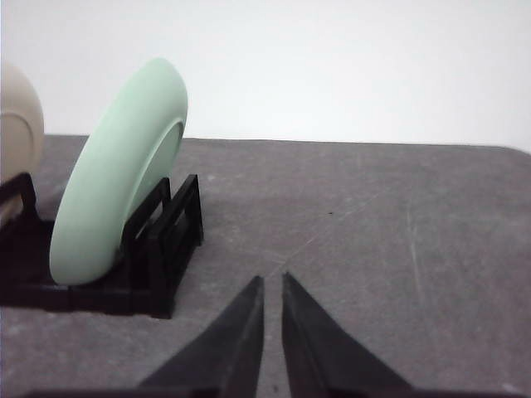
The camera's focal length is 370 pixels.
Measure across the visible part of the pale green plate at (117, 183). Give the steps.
Actual size ≈ 17.7 cm
Edges: (52, 277), (180, 75)
Size in the image = √((180 - 52)² + (277 - 75)²) = 239 px
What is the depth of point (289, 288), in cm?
11.4
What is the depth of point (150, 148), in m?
0.260
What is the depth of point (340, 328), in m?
0.090
